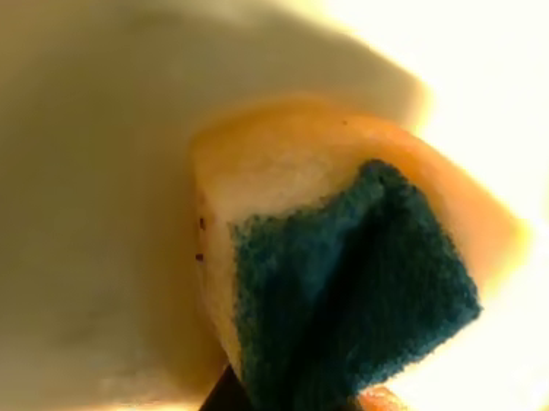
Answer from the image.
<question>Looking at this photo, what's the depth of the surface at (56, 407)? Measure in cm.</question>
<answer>8.2 centimetres.</answer>
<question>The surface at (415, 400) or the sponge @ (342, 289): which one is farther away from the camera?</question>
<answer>The surface at (415, 400).</answer>
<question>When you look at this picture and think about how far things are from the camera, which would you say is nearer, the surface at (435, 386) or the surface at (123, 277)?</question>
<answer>The surface at (123, 277).</answer>
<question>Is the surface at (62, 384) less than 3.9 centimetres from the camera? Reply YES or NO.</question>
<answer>NO.</answer>
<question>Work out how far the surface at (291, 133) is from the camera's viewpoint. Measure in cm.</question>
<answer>7.3 centimetres.</answer>
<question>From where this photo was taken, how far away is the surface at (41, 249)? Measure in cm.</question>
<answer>7.2 centimetres.</answer>
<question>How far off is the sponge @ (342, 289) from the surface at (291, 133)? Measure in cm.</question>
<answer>2.5 centimetres.</answer>
